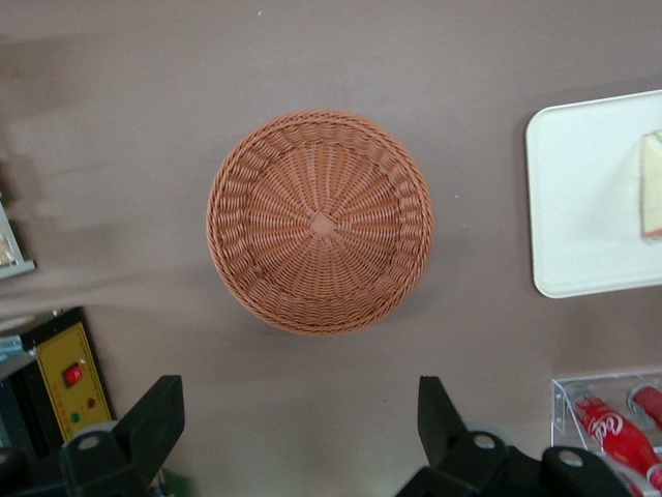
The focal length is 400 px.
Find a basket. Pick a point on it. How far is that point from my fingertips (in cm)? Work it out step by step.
Where the fingertips would meet: at (304, 382), depth ≈ 16.3 cm
Basket: at (321, 206), depth ≈ 55.6 cm
Forward = object depth - fingertip depth = 55.6 - 16.3 = 39.3 cm
Right of the fingertips ≈ -0.5 cm
Down from the fingertips ≈ -11.8 cm
Straight-line distance = √(forward² + right² + down²) = √(39.3² + (-0.5)² + (-11.8)²) = 41.0 cm
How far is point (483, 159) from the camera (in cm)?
54.8
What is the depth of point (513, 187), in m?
0.555
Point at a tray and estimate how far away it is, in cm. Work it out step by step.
Pixel: (590, 247)
Edges: (592, 101), (603, 291)
Apparent span = √((603 - 592)² + (291 - 101)²) = 190 px
Real span ≈ 26.6 cm
Distance = focal length · real span / apparent span = 400 · 26.6 / 190 = 56.0 cm
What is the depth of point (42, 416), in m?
0.505
